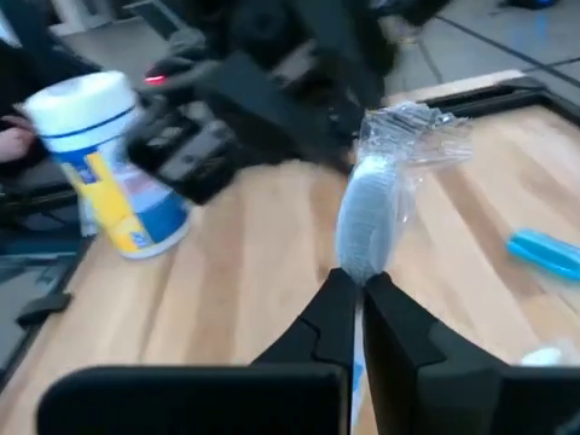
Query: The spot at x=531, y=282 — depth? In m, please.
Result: 0.350m.
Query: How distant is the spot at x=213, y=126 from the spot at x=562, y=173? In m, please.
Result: 0.461m.
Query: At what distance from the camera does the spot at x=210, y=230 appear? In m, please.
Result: 0.548m.
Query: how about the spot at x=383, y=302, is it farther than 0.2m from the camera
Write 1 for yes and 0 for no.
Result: 0
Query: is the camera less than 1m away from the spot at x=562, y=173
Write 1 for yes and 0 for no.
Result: 1
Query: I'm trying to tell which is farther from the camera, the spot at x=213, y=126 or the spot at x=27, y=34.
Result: The spot at x=27, y=34.
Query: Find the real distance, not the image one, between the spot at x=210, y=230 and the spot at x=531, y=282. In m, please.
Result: 0.390m.
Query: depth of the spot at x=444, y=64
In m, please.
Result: 3.349m.
